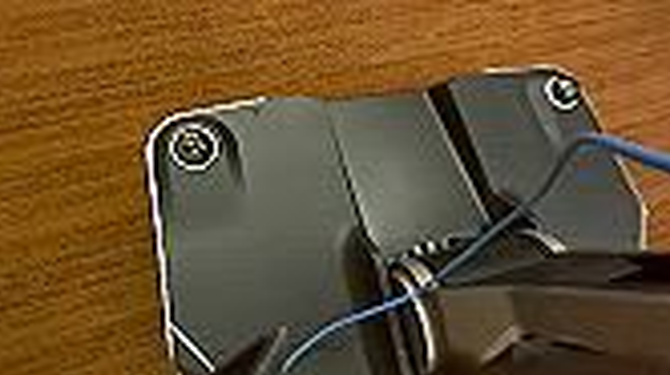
Let me know the depth of point <207, 219>. (in mm) Answer: 422 millimeters
From point <260, 122>, how far is point <10, 292>? (in mm) Answer: 530 millimeters
Can you tell how far point <211, 94> is from the camera? (in mm) Answer: 745 millimeters
Is point <2, 223> nearer the camera than point <639, 223>, or is it the reverse? Answer: Point <639, 223>
What distance is there between point <207, 219> and point <663, 38>? (in mm) Answer: 1324 millimeters
